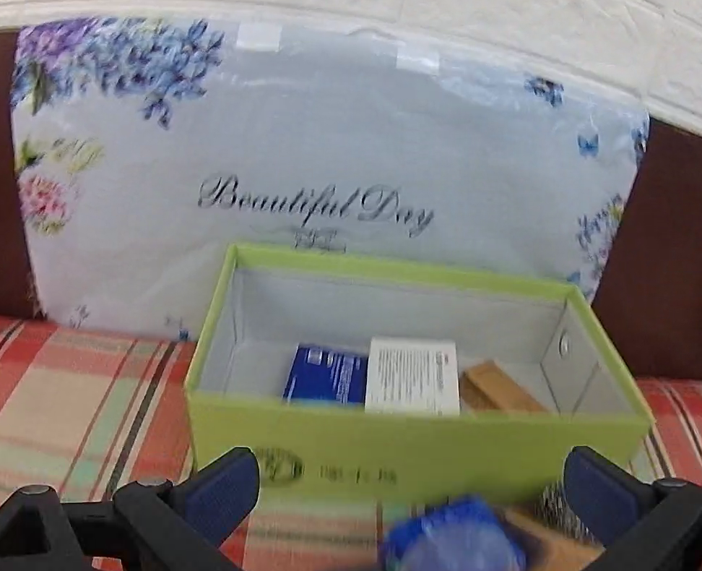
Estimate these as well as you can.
Comparing how far the lime-green open box at (417,448) and the tan block at (502,389) are from the camera, the nearer is the lime-green open box.
The distance of the white carton at (414,376) from the tan block at (502,389) is about 2.8in.
The depth of the brown headboard at (700,259) is 16.4in.
Looking through the camera, the white carton at (414,376) is about 15.3in away.
The range from the camera to the blue packet at (323,376) is 15.7in.
